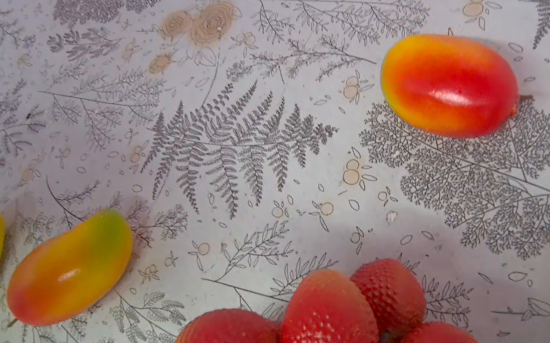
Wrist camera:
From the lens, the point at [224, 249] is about 270 mm away.
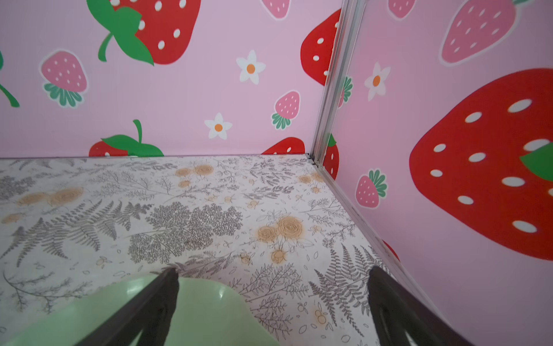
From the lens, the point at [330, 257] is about 278 mm away.
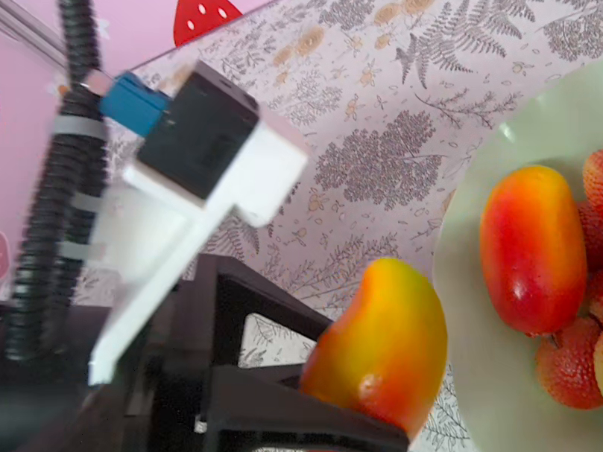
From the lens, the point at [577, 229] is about 229 mm away.
